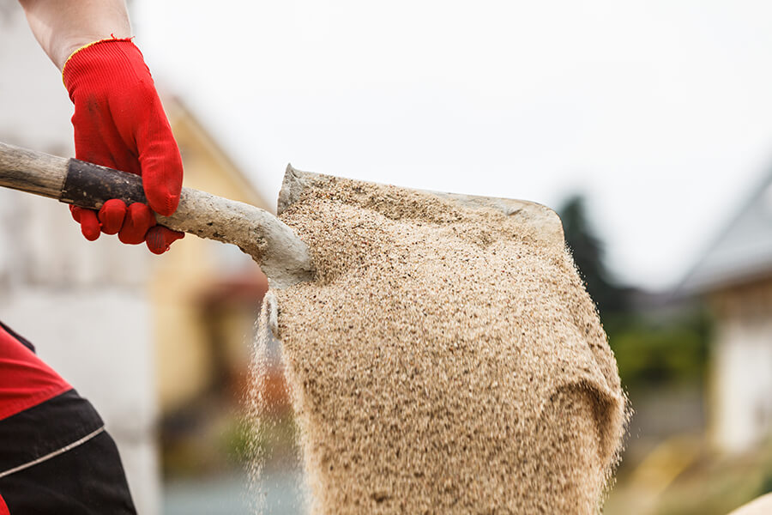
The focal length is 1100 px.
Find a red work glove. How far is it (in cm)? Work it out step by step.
Location: (123, 140)
Edge pixels: (101, 40), (153, 251)
Apparent span = √((153 − 101)² + (251 − 40)²) = 217 px
Physical span ≈ 19.2 cm
Depth = focal length × physical span ÷ apparent span = 1100 × 19.2 ÷ 217 = 97.3 cm
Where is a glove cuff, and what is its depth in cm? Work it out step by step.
Location: (97, 58)
Edge pixels: (62, 75), (133, 43)
Apparent span = √((133 − 62)² + (75 − 43)²) = 78 px
Physical span ≈ 7.0 cm
Depth = focal length × physical span ÷ apparent span = 1100 × 7.0 ÷ 78 = 98.7 cm
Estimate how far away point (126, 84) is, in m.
0.969
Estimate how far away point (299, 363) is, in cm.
93.6
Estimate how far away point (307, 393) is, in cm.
93.0
